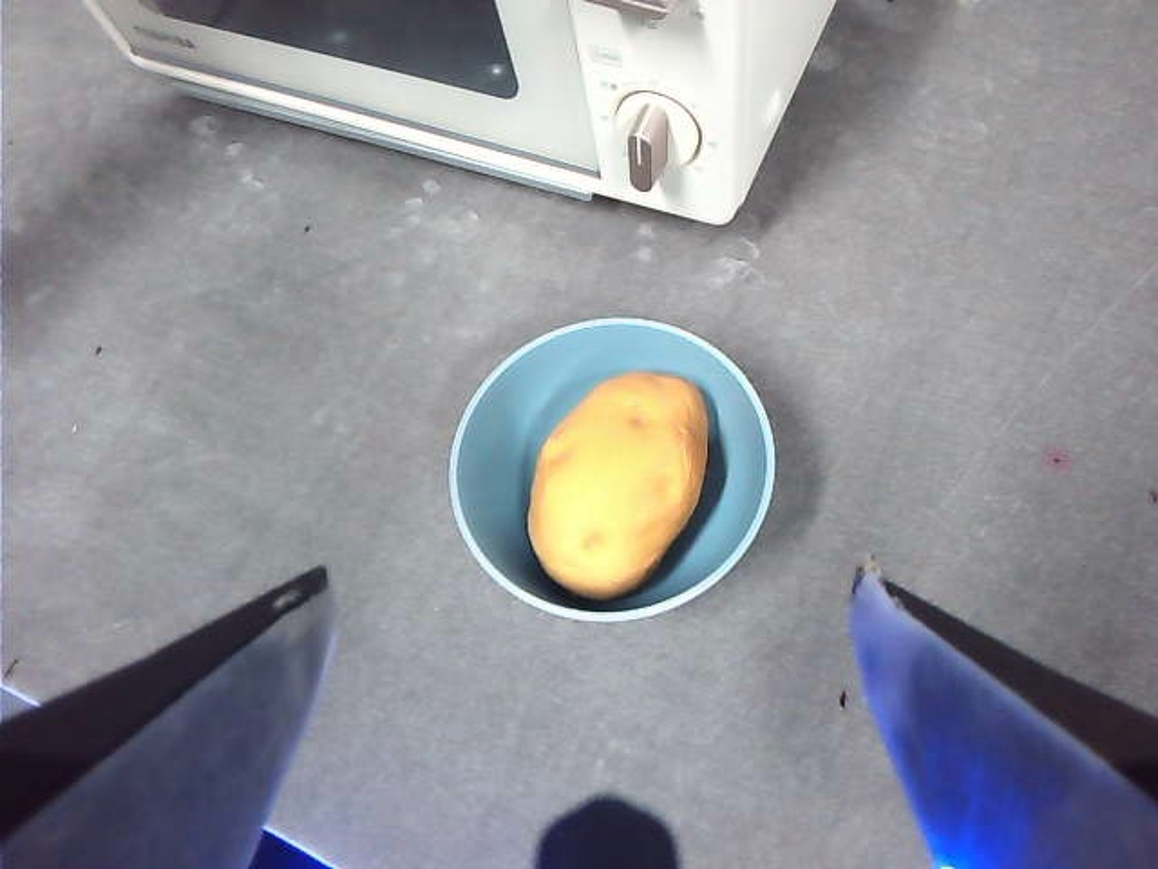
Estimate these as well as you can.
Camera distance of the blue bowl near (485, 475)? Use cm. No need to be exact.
About 33 cm from the camera.

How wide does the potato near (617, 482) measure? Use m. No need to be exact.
Close to 0.06 m.

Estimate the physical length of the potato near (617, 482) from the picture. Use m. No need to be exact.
close to 0.09 m

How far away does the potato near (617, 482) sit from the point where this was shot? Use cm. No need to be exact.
Roughly 30 cm.

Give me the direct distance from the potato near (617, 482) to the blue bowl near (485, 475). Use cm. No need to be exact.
~6 cm

